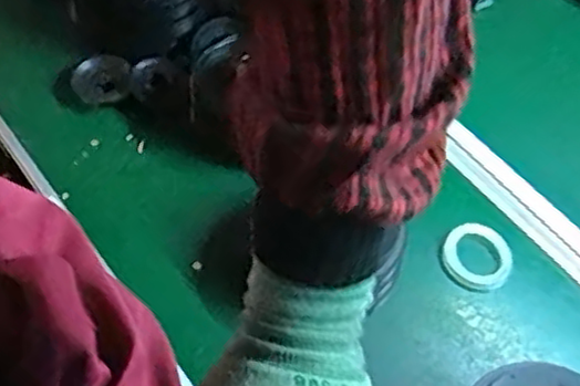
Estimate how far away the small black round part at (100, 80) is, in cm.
72.5
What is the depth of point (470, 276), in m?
0.63
